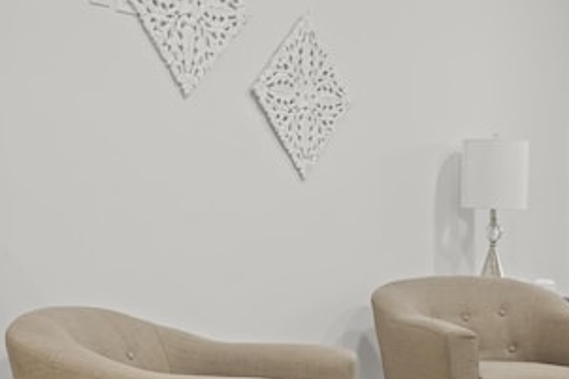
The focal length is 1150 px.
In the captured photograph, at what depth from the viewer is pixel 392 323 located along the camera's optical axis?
385 cm

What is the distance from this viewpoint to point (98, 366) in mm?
2434

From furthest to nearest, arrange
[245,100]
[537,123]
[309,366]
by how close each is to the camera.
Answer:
1. [537,123]
2. [245,100]
3. [309,366]

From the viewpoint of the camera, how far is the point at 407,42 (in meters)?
4.63

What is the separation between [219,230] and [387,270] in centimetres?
102

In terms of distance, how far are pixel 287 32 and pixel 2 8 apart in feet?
4.10

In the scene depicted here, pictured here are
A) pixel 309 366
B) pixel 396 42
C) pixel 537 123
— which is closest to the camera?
pixel 309 366

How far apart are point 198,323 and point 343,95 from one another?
1.12m

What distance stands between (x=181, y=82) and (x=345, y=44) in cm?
96

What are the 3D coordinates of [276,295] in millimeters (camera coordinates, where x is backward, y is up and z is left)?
(-3893, -358, 28)

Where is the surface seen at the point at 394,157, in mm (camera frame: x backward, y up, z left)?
(-4517, 126, -434)

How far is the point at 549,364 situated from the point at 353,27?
4.72 ft

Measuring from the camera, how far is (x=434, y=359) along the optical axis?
142 inches

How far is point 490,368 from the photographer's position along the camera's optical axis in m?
3.83

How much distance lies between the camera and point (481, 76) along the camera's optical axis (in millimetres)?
5097

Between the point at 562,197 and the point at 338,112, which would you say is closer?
the point at 338,112

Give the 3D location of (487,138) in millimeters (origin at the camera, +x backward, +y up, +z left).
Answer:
(-5096, 226, -901)

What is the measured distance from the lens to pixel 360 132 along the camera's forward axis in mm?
4325

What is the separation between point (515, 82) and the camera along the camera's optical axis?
536 cm

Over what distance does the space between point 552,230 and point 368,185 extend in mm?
1637

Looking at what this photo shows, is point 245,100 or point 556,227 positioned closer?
point 245,100

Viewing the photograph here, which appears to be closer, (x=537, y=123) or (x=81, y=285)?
(x=81, y=285)

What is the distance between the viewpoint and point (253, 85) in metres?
3.81
